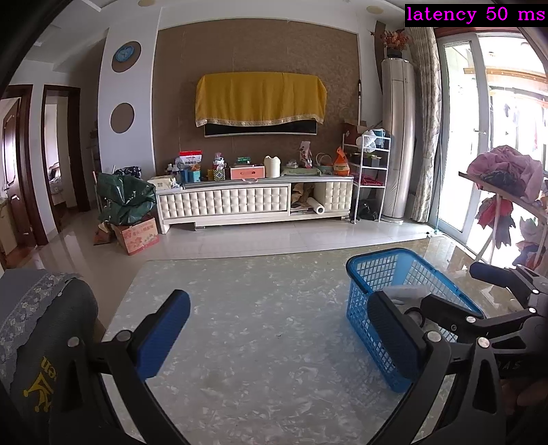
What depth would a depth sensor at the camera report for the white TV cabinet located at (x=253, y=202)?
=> Depth: 1.74 meters.
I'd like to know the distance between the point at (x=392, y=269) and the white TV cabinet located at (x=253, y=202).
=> Roughly 1.44 meters.
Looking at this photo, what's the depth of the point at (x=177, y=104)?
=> Roughly 1.56 meters.
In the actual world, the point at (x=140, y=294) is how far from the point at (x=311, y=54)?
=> About 2.30 meters.
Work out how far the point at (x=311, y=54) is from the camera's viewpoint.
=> I'd estimate 1.53 meters.
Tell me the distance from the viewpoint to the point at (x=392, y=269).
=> The point at (x=392, y=269) sits about 0.40 meters away.
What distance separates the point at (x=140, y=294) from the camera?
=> Around 0.45 meters.
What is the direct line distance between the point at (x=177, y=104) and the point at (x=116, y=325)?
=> It comes to 1.94 meters.
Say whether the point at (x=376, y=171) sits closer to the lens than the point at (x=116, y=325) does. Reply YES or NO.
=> NO
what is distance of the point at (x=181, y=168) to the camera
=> Looks like 1.59 meters.
